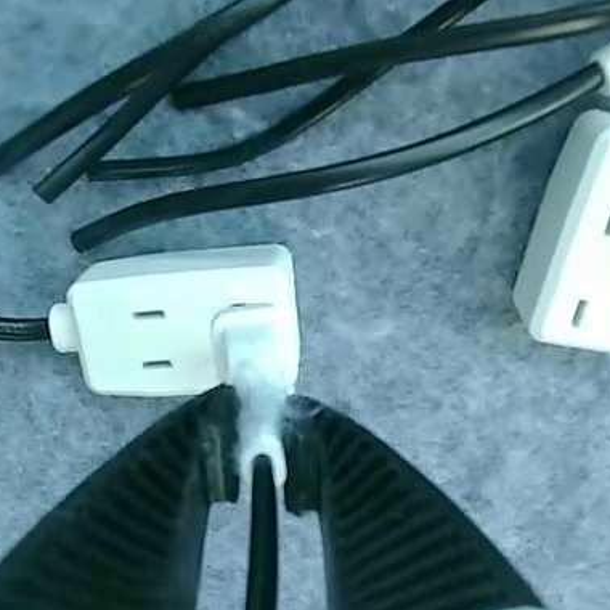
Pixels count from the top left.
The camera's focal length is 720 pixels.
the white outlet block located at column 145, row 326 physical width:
3.3cm.
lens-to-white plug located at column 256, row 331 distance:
15.1cm.
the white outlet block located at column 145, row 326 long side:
5.8cm.
